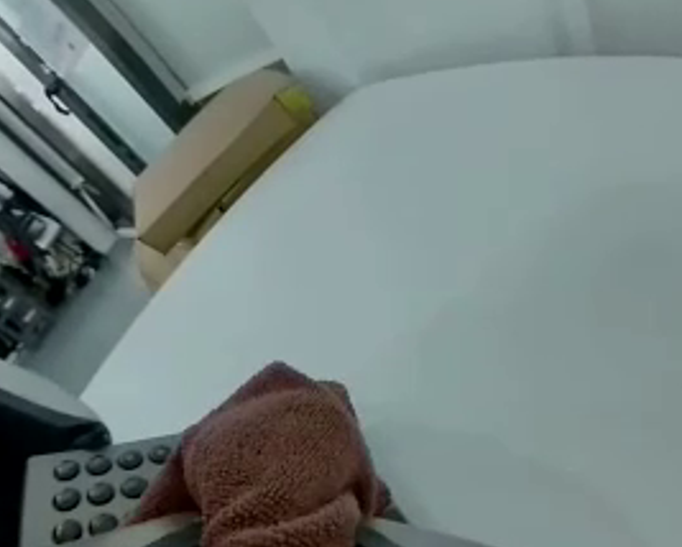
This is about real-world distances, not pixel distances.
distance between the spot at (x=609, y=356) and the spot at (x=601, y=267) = 5 centimetres
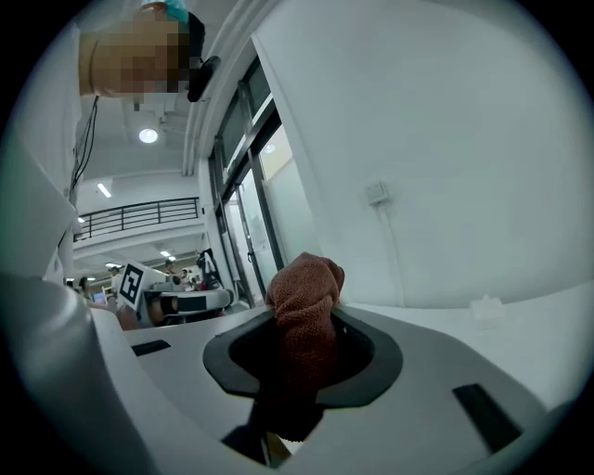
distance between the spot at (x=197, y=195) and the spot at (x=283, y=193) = 450 centimetres
